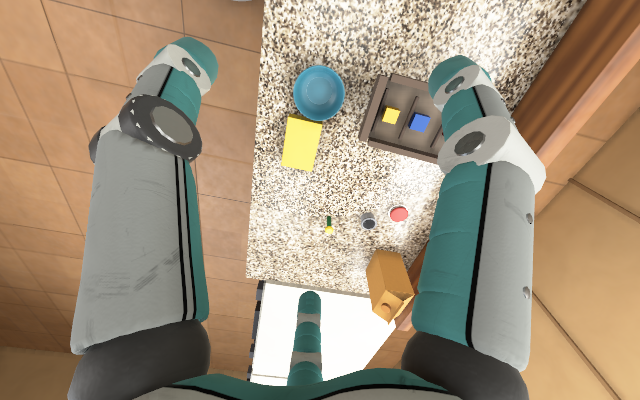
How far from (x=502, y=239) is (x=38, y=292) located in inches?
166.28

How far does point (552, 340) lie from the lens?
166.1cm

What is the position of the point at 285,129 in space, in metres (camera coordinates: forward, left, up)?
(0.652, 0.095, 0.193)

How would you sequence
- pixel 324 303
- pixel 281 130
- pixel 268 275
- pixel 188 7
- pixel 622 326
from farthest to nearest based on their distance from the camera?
pixel 622 326 > pixel 188 7 > pixel 324 303 > pixel 268 275 > pixel 281 130

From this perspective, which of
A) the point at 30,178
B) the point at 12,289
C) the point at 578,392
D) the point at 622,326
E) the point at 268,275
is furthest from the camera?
the point at 12,289

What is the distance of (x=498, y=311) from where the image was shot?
0.038 m

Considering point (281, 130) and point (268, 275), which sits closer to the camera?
point (281, 130)

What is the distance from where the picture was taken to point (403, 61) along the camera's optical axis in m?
0.556

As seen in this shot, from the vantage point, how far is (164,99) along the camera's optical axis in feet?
0.200

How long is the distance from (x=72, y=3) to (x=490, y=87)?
6.523 feet

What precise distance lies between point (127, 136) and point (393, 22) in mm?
627

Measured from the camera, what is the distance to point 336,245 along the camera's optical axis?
0.901 meters

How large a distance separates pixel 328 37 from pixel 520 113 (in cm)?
50.7

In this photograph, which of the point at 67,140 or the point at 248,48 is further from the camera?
the point at 67,140

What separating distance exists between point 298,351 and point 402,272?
0.775 meters

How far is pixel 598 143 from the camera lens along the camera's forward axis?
1.582 meters

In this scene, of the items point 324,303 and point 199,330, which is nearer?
point 199,330

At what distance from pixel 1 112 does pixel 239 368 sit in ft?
12.965

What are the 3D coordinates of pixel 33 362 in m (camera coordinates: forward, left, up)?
(3.333, 4.017, -2.278)

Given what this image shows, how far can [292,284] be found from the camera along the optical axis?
1029 mm

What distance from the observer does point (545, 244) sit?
1.823m

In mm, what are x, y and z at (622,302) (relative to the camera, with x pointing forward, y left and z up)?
(1363, -1734, -588)

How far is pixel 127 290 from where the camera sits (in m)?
0.037
